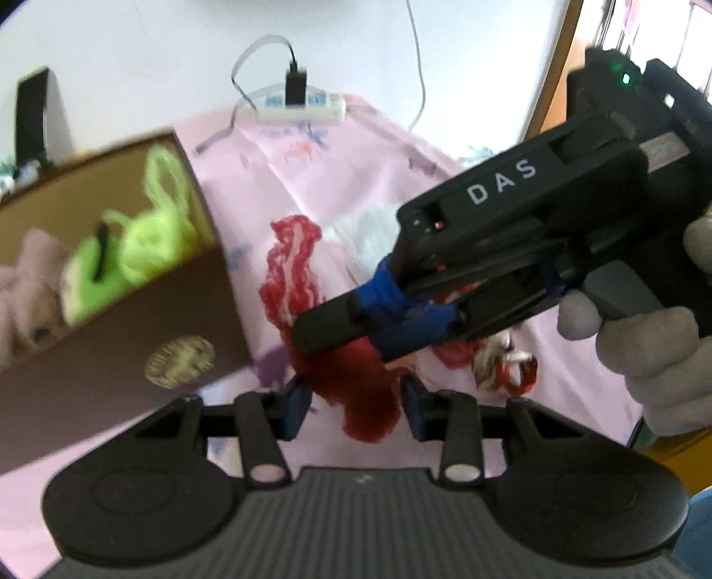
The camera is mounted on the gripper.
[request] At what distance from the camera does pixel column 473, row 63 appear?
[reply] 798 millimetres
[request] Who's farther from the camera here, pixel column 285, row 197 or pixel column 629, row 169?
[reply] pixel column 285, row 197
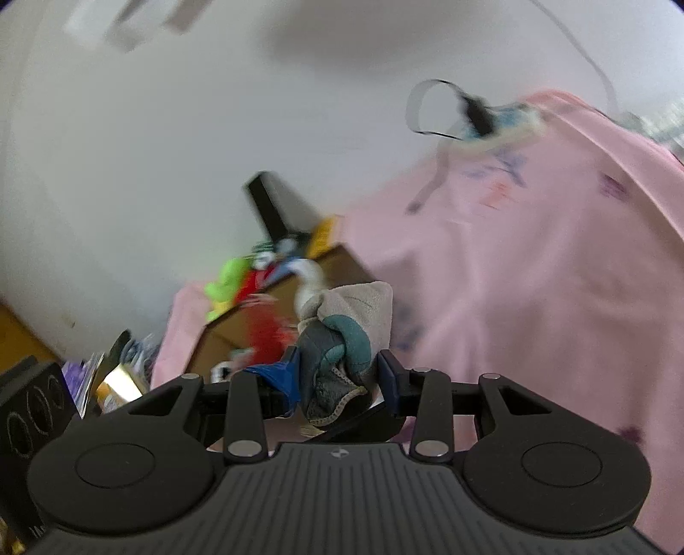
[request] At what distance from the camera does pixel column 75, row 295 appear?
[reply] 1118 millimetres
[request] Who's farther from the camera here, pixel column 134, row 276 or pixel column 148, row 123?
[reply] pixel column 134, row 276
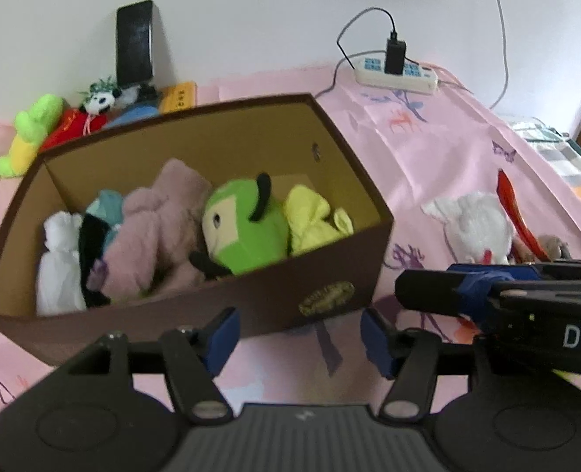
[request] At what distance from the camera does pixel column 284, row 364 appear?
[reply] 246 millimetres
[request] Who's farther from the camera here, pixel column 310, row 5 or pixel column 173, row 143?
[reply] pixel column 310, row 5
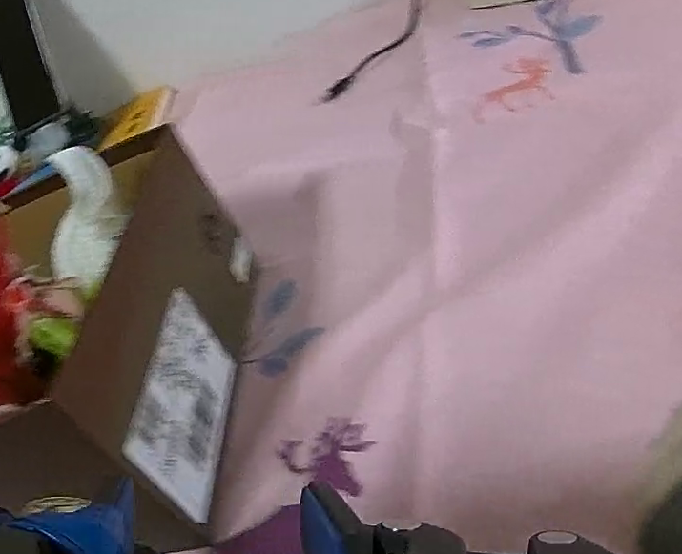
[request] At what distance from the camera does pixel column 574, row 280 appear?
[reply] 320 millimetres
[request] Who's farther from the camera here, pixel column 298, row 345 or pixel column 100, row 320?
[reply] pixel column 298, row 345
